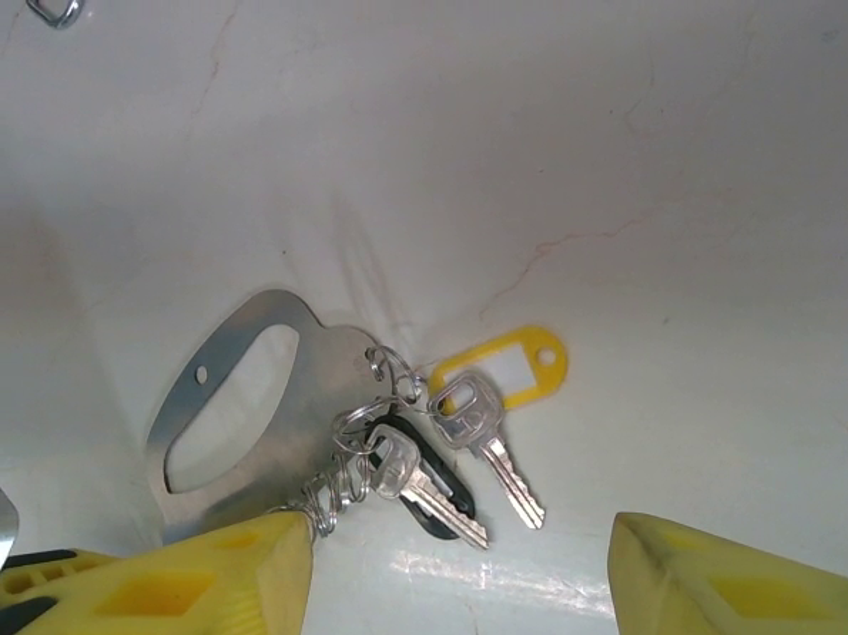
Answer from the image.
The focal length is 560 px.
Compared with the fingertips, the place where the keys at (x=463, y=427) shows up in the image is higher.
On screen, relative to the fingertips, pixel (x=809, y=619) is lower.
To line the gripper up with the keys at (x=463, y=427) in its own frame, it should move 0.1cm right and 3.6cm down.
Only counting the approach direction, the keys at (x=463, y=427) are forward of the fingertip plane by 8.3cm.
